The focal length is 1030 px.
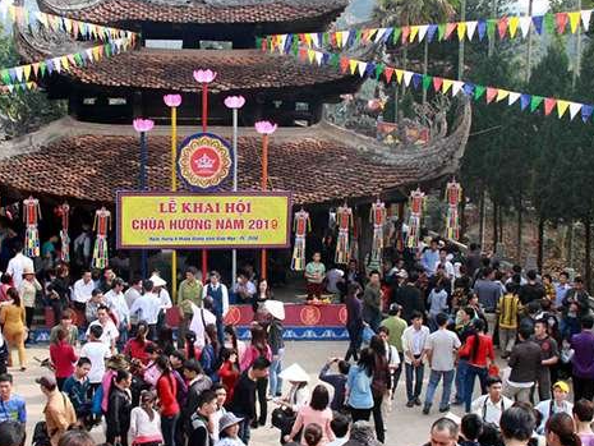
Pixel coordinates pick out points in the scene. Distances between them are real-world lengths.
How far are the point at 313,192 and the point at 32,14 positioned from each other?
25.1ft

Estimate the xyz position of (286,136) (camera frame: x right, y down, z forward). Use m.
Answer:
(-0.24, -2.00, 23.73)

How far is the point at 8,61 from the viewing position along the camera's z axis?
51.0m

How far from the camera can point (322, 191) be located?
21198 mm

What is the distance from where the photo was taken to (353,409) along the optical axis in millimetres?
11187

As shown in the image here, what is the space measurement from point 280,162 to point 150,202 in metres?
4.68

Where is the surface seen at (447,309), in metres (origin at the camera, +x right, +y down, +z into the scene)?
(2.47, 1.43, 17.08)

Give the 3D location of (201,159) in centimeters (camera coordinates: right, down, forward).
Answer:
(-179, -119, 1905)

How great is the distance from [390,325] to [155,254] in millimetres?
8542

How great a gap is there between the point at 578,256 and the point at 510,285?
527 inches

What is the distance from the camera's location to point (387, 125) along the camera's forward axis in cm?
2651

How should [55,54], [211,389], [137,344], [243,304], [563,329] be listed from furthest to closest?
[55,54]
[243,304]
[563,329]
[137,344]
[211,389]

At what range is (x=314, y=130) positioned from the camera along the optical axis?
79.5ft

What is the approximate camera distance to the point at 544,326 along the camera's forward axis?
12.9 metres

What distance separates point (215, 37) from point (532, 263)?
9.19 metres

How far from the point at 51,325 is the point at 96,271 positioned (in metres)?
1.40

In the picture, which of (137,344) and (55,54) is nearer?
(137,344)

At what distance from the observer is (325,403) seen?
860cm

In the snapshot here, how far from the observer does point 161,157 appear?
22133 millimetres

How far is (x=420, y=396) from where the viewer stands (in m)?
15.1

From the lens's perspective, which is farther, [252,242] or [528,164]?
[528,164]

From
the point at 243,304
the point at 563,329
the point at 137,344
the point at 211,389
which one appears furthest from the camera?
the point at 243,304

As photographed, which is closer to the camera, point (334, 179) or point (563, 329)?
point (563, 329)
